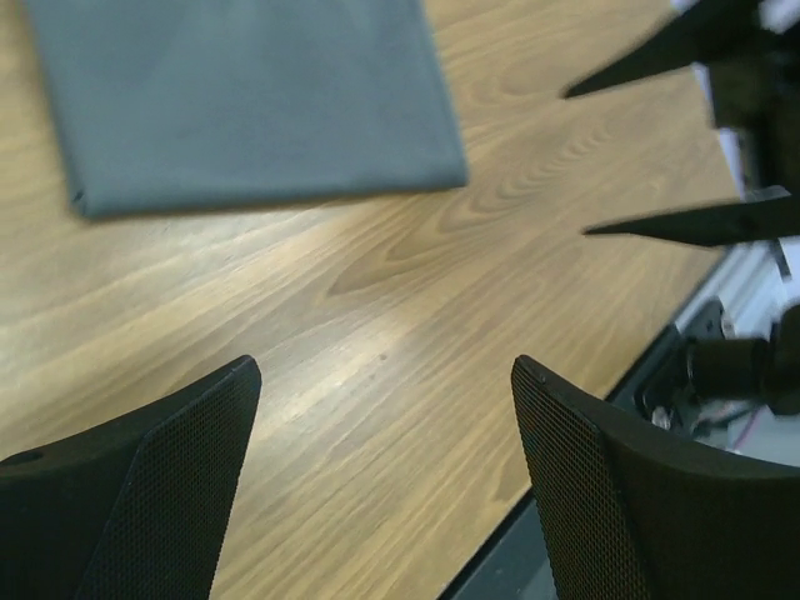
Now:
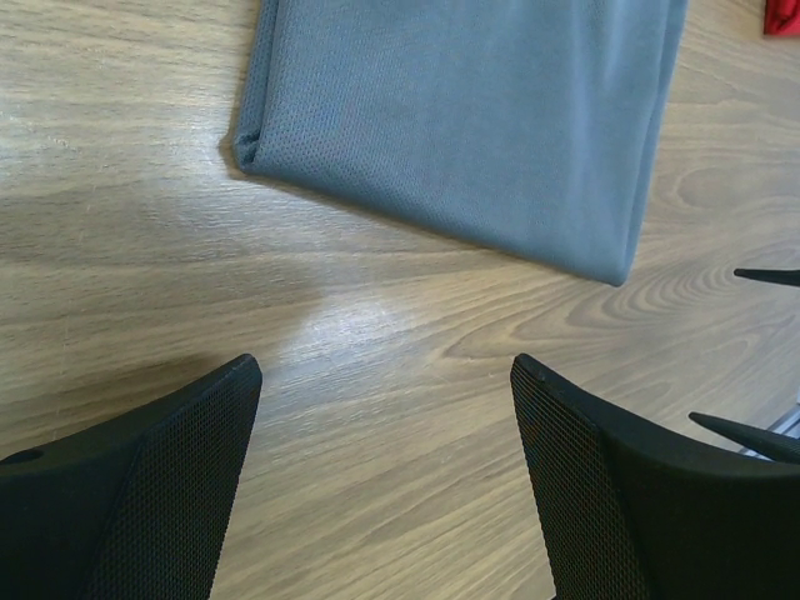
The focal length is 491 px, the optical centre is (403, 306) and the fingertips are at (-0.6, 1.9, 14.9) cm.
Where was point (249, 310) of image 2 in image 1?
[142, 315]
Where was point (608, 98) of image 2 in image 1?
[372, 46]
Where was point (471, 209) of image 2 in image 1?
[285, 177]
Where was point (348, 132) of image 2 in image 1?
[149, 162]
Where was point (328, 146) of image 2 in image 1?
[137, 177]
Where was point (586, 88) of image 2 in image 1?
[346, 47]
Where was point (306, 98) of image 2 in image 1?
[105, 151]
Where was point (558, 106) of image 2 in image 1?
[327, 71]
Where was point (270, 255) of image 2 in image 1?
[138, 271]
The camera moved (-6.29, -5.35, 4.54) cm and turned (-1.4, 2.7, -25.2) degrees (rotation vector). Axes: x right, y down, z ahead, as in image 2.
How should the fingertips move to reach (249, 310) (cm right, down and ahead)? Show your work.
Match in image 1: (142, 315)
Lens distortion: small
Without the rotation = (142, 315) rotated by (1.4, -2.7, 25.2) degrees = (136, 183)
Shift in y = 183 − 310 = -127 px
Pixels from centre = 183 − 306 = -123 px
Depth = (focal length × move down − pixels from centre × move ahead) / shift = (491 × (-5.35) − (-123) × 4.54) / (-127) = (-2626.85 − (-558.42)) / (-127) = -2068.43 / (-127) = 16.3 cm
Right of the camera = (x − centre x) × depth / focal length = (249 − 403) × 16.3 / 491 = -5.1 cm
Down from the camera = (y − centre y) × depth / focal length = (310 − 306) × 16.3 / 491 = 0.1 cm
From the fingertips = (right, down, depth) − fingertips = (-5.1, 0.1, 16.3) − (-0.6, 1.9, 14.9) = (-4.5, -1.8, 1.4) cm
Between the fingers? no
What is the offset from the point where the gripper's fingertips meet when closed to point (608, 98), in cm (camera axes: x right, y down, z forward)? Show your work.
Match in image 1: (372, 46)
Lens distortion: small
Without the rotation = (372, 46) rotated by (1.4, -2.7, 25.2) degrees = (467, 38)
Shift in x = 467 − 608 = -141 px
Pixels from centre = 467 − 403 = 64 px
Depth = (focal length × move right − pixels from centre × move ahead) / shift = (491 × (-6.29) − 64 × 4.54) / (-141) = (-3088.39 − 290.56) / (-141) = -3378.95 / (-141) = 24.0 cm
Right of the camera ≈ 10.1 cm
Down from the camera ≈ -10.3 cm
From the fingertips = (right, down, depth) − fingertips = (10.1, -10.3, 24.0) − (-0.6, 1.9, 14.9) = (10.7, -12.2, 9.1) cm
Between the fingers? no
